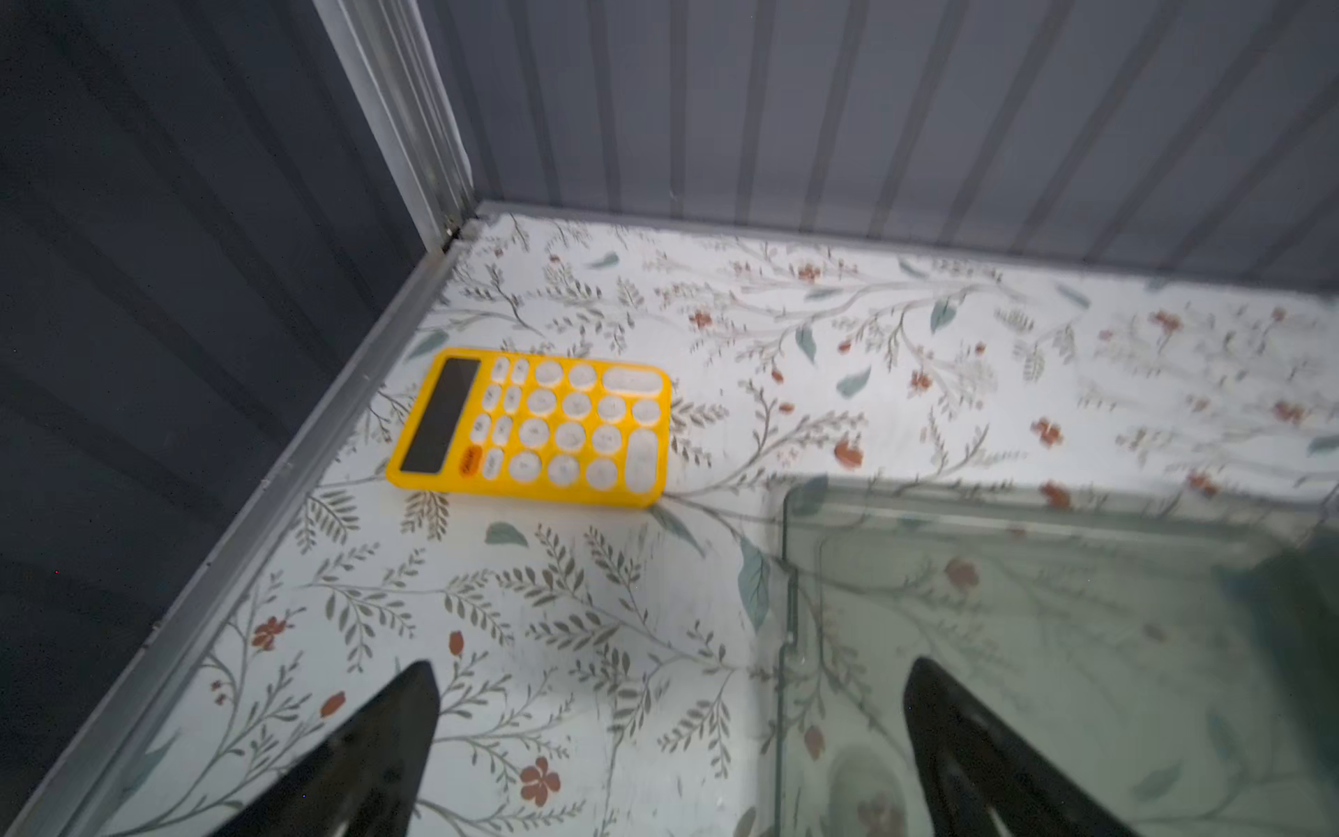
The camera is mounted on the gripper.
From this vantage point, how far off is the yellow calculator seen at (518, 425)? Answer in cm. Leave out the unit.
25.5
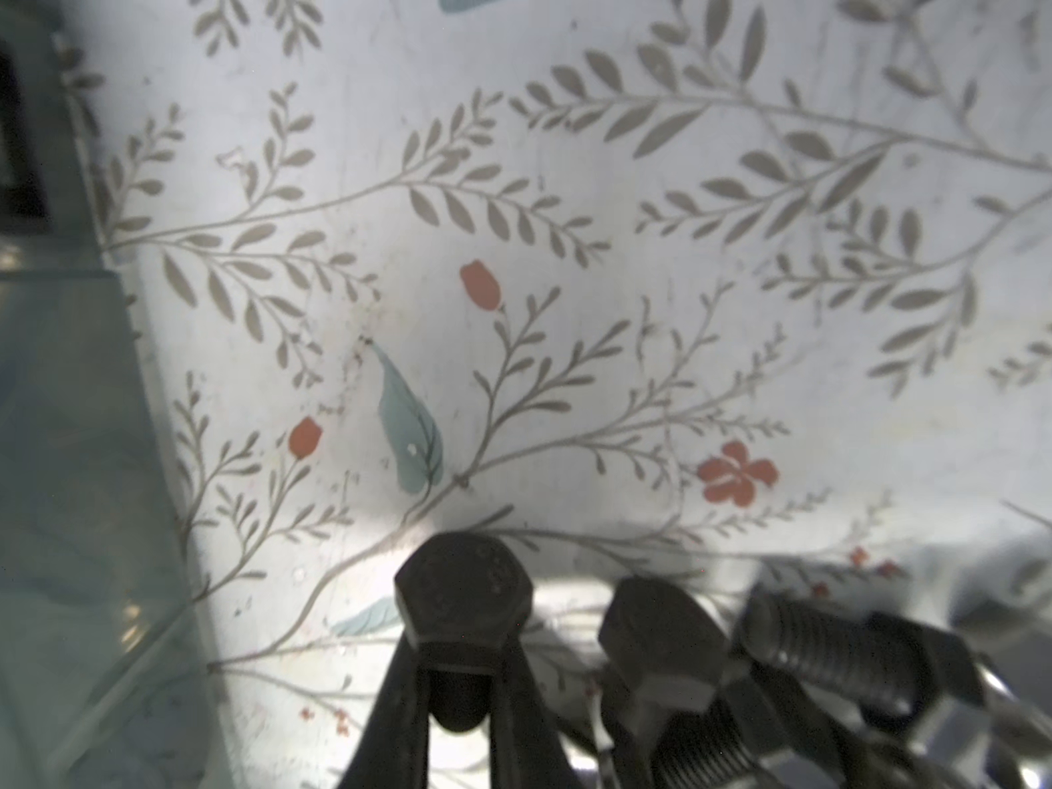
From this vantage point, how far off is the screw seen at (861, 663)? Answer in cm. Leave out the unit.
8.7
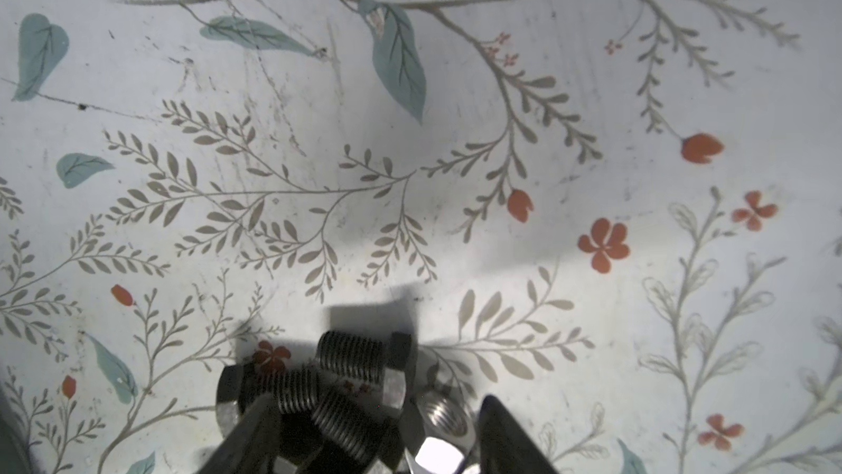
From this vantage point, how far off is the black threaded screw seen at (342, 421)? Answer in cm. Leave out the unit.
12.9
